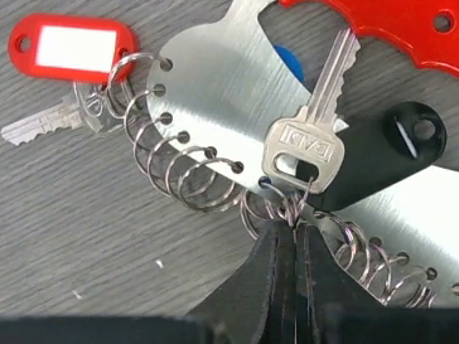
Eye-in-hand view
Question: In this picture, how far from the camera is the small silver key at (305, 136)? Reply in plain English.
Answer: It's roughly 6.0in from the lens.

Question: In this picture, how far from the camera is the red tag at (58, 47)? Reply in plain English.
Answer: It's roughly 6.6in from the lens.

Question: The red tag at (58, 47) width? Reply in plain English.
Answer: It's about 0.8in across.

